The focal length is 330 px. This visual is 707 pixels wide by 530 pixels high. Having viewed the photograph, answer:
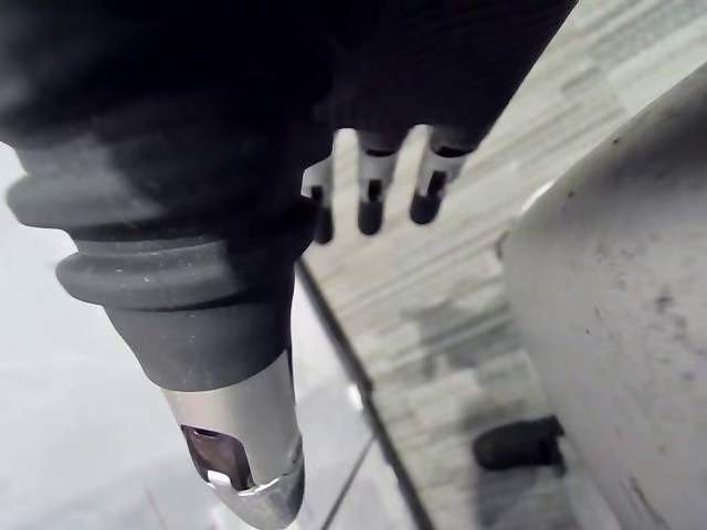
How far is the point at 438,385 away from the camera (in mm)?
595

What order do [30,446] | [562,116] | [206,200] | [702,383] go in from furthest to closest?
[562,116]
[30,446]
[702,383]
[206,200]

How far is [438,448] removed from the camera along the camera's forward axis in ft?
1.97

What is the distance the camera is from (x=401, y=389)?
24.31 inches

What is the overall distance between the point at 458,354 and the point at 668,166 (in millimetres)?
550

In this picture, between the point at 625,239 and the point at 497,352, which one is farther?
the point at 497,352

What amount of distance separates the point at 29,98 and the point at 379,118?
7.3 centimetres

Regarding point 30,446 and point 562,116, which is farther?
point 562,116

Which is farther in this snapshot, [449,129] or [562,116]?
[562,116]

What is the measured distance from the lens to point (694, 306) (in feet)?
0.26

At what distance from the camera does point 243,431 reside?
0.232ft

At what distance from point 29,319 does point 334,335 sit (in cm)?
46.8

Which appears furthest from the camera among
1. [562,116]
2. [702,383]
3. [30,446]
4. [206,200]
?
[562,116]

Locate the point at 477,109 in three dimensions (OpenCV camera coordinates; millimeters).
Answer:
(36, -46, 90)

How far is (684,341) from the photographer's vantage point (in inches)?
3.22

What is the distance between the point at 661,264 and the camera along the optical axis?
2.69 inches

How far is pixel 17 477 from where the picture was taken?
0.19m

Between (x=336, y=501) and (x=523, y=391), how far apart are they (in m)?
0.34

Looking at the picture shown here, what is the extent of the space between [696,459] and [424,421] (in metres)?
0.56

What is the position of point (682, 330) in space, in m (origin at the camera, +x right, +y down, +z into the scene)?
(0.084, 0.013, 0.082)

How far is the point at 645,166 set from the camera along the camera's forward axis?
7.9 centimetres

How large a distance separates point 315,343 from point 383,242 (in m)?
0.22

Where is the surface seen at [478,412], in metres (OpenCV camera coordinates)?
(0.231, 0.230, 0.574)
